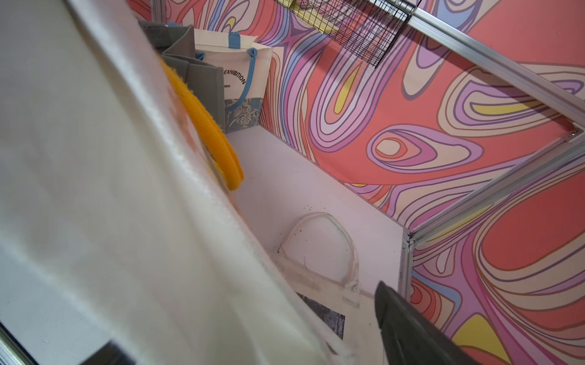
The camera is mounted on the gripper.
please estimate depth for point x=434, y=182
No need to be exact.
Point x=434, y=182 appears at a camera distance of 63 cm.

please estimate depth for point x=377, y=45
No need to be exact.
Point x=377, y=45 appears at a camera distance of 53 cm.

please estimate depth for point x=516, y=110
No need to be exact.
Point x=516, y=110 appears at a camera distance of 46 cm.

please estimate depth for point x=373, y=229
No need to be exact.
Point x=373, y=229 appears at a camera distance of 66 cm.

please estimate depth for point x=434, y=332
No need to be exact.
Point x=434, y=332 appears at a camera distance of 7 cm.

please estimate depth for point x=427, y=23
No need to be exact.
Point x=427, y=23 appears at a camera distance of 45 cm.

